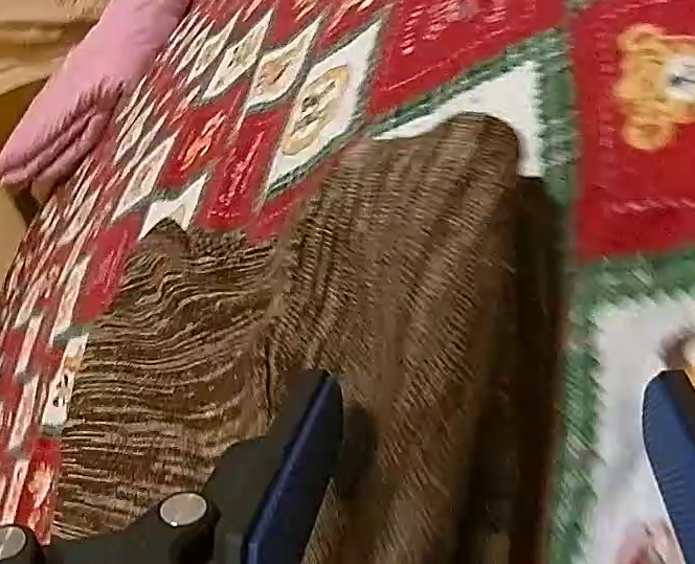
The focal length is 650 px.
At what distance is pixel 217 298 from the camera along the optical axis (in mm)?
216

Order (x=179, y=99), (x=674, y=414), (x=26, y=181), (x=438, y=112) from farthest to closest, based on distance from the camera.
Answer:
(x=26, y=181) > (x=179, y=99) > (x=438, y=112) > (x=674, y=414)

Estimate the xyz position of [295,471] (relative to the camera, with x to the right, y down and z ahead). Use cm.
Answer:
(-0.9, 2.9, 9.7)

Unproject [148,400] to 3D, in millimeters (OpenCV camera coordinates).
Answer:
(-69, 41, 210)

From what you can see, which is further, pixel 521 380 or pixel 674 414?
pixel 521 380

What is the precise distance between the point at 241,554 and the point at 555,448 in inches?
2.74

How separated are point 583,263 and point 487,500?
0.057 metres

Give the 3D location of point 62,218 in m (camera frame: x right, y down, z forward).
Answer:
(-0.470, -0.091, 0.975)

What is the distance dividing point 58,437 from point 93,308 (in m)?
0.109

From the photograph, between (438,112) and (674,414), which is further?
(438,112)

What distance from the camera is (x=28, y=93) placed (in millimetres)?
1446

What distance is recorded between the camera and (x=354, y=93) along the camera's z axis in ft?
0.927

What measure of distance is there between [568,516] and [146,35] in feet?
3.798

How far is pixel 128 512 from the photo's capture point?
0.619ft

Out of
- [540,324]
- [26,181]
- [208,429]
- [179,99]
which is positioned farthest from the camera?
[26,181]

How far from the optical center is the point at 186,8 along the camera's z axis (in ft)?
3.829

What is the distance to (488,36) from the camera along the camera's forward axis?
213mm

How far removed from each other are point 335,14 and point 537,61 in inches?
8.61

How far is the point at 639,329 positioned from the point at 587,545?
0.045m

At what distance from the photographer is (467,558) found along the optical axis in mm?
114

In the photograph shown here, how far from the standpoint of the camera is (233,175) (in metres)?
0.385

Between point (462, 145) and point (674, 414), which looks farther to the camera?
point (462, 145)

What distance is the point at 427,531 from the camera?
0.109 m
